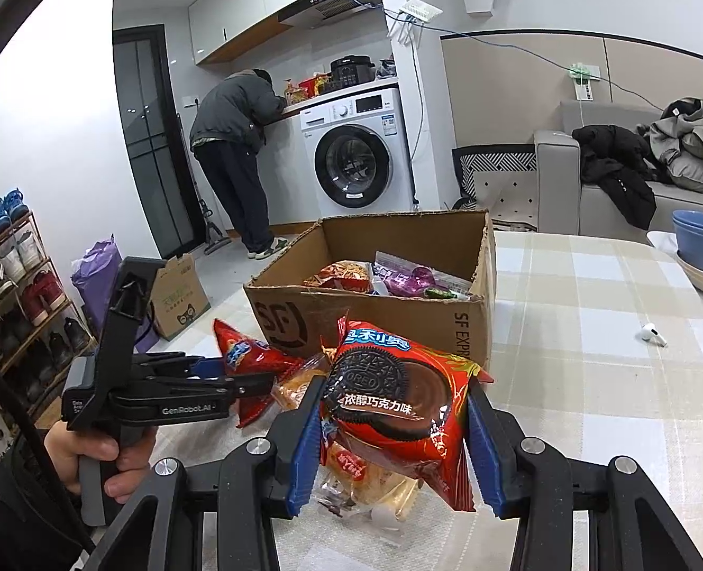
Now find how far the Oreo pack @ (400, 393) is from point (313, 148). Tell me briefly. About 2.47 m, straight-line.
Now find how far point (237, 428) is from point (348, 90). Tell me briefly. About 2.41 m, straight-line.
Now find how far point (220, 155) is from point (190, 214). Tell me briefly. About 1.05 m, straight-line.
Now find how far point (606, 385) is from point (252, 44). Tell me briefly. About 3.33 m, straight-line.
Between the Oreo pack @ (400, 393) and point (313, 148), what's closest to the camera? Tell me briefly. The Oreo pack @ (400, 393) is closer.
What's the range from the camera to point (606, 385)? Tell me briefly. Its depth is about 0.21 m.
